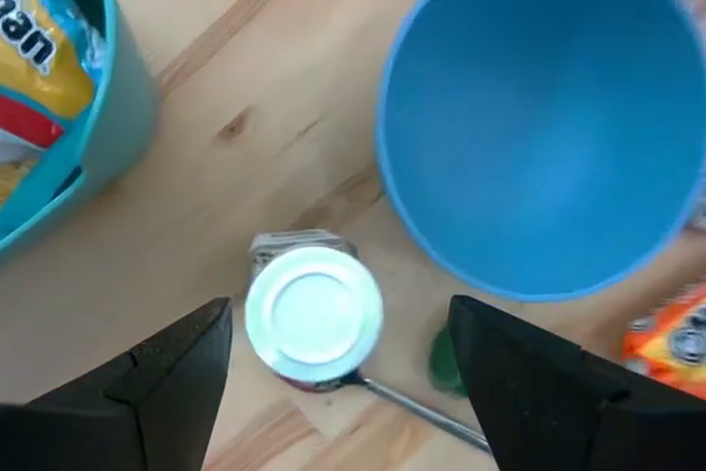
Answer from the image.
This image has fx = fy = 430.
Work out how far the gripper fingertips are from the white-lidded spice jar seen at 311,312. Reply in plain English.
Answer: 27 millimeters, roughly.
